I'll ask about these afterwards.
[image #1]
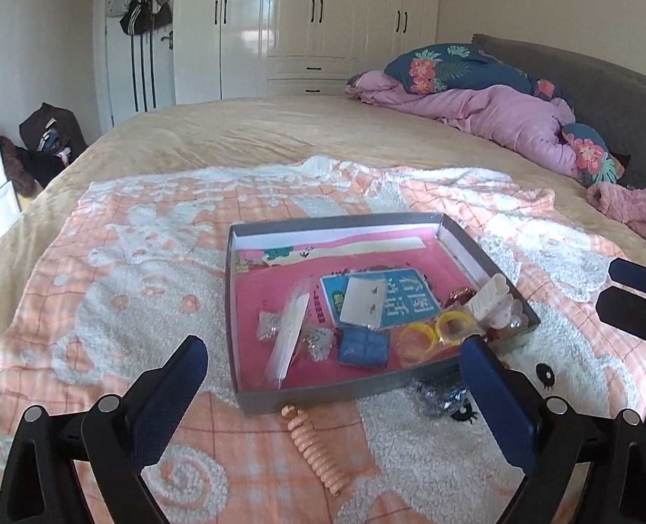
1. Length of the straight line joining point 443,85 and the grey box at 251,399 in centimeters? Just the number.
142.8
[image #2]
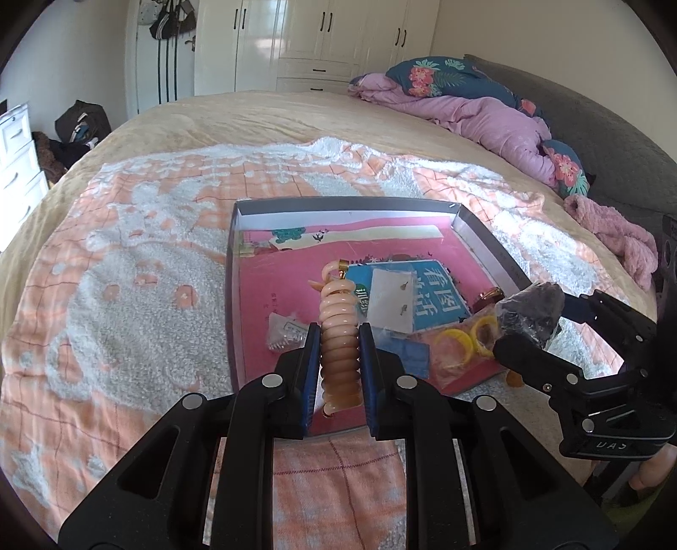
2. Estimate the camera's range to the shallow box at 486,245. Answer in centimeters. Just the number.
30.4
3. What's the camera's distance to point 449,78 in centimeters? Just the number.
92.8
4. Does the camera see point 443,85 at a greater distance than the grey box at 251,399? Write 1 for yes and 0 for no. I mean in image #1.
1
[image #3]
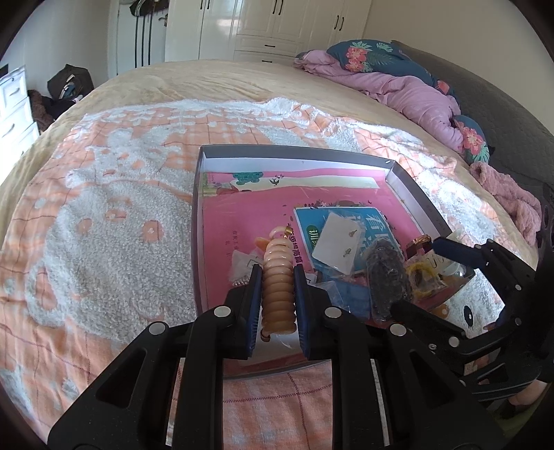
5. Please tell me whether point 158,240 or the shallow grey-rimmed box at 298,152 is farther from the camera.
shallow grey-rimmed box at 298,152
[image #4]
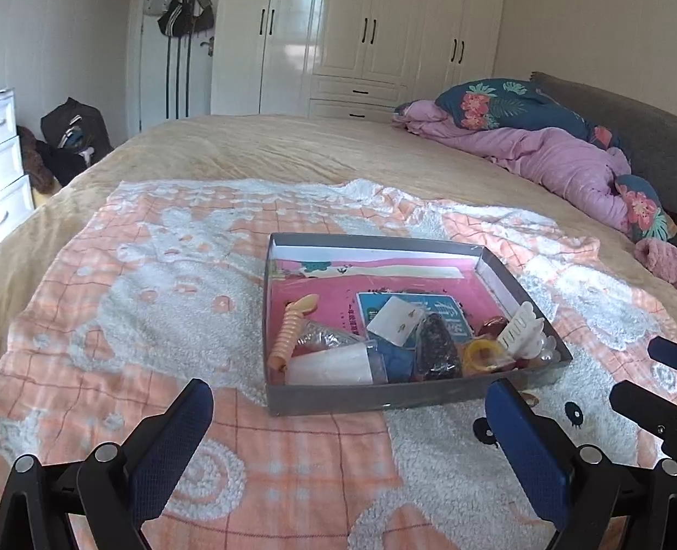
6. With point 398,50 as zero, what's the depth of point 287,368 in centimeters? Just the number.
-202.5
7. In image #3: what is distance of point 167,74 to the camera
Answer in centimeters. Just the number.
69.7
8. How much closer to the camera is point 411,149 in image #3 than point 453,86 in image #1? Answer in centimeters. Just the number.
66.9
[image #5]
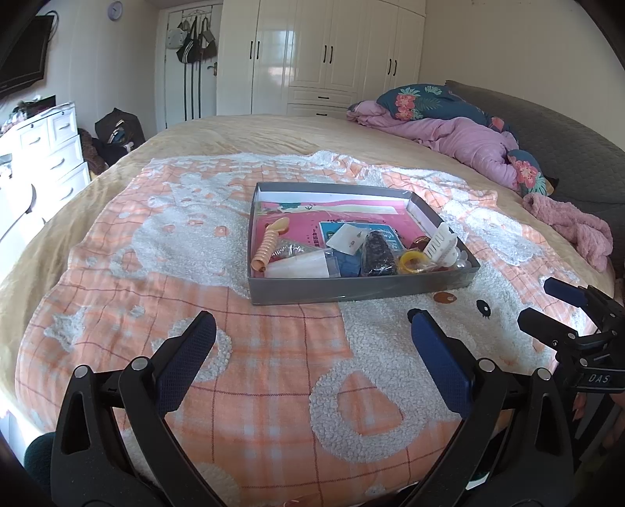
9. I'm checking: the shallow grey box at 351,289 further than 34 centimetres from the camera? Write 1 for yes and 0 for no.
0
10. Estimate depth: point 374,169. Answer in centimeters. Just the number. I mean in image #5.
53.2
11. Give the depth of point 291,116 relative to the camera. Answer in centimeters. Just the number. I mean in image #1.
111.0
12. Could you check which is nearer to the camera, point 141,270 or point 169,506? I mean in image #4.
point 169,506
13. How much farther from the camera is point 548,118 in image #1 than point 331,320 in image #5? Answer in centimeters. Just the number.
63.5
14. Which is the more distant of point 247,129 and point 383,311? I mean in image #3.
point 247,129
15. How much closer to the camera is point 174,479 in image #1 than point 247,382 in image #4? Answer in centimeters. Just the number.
10.1
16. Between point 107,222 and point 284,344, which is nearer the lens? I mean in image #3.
point 284,344
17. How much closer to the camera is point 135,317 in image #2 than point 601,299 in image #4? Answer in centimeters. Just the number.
27.7
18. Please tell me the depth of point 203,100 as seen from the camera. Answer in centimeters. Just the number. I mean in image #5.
251.2
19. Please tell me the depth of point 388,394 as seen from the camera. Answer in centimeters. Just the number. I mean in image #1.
24.6
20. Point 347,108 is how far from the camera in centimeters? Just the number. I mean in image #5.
244.7
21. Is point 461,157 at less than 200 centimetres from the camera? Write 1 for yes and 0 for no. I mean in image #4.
1
